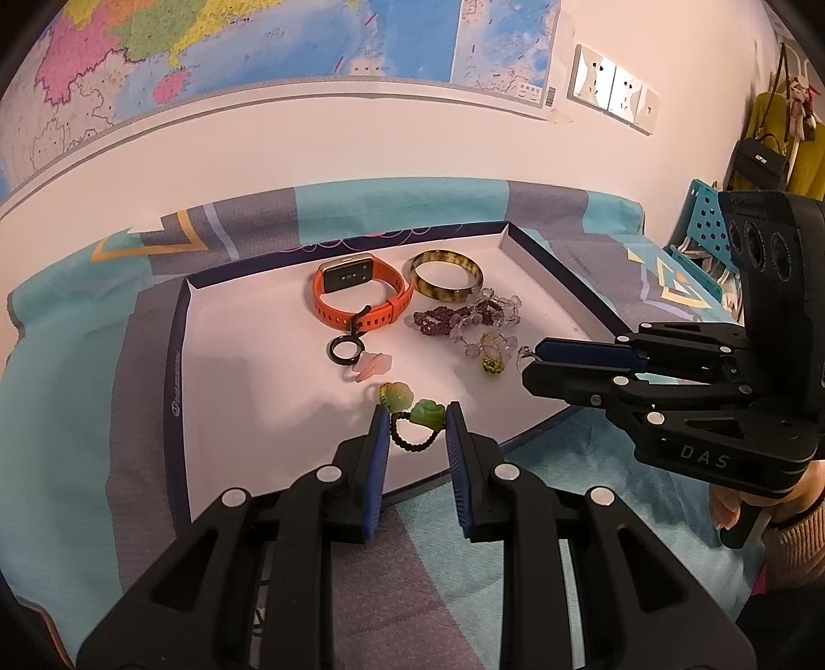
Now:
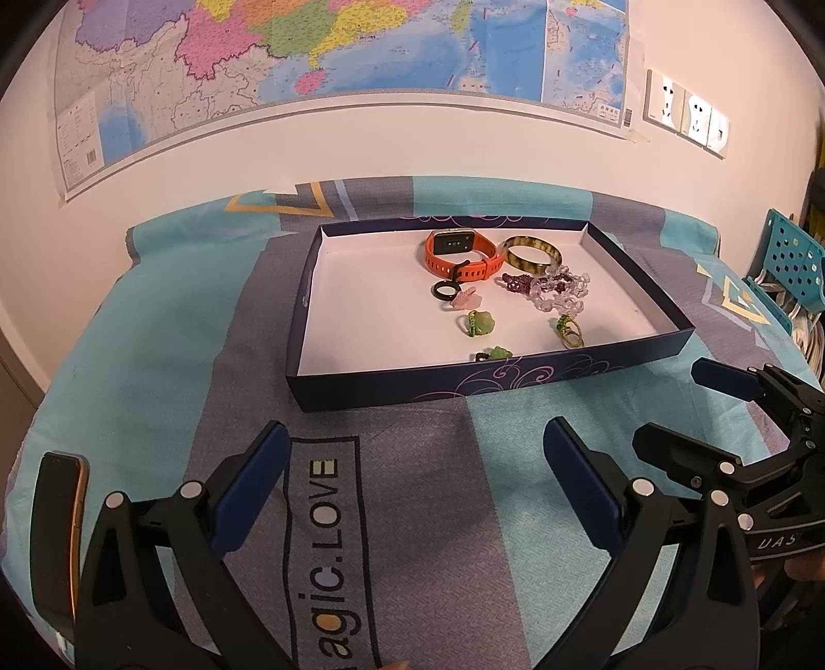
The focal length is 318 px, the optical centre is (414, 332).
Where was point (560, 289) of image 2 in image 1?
[486, 321]
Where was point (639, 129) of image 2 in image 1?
[562, 109]
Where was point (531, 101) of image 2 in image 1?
[438, 82]
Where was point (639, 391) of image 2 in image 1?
[592, 440]
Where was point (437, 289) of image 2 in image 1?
[334, 349]
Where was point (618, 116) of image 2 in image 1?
[540, 95]
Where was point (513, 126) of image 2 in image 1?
[415, 113]
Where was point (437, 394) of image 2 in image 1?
hidden
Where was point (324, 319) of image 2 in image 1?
[205, 416]
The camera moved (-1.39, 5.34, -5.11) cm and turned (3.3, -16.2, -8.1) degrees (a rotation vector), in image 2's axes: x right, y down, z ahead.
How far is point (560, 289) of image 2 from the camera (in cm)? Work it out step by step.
Match in image 1: (486, 321)
Lens distortion: too large to triangulate
Depth by eye ≈ 25.1 cm
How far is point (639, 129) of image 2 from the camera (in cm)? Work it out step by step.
Match in image 1: (562, 109)
Lens distortion: too large to triangulate
Depth by eye ≈ 30.5 cm
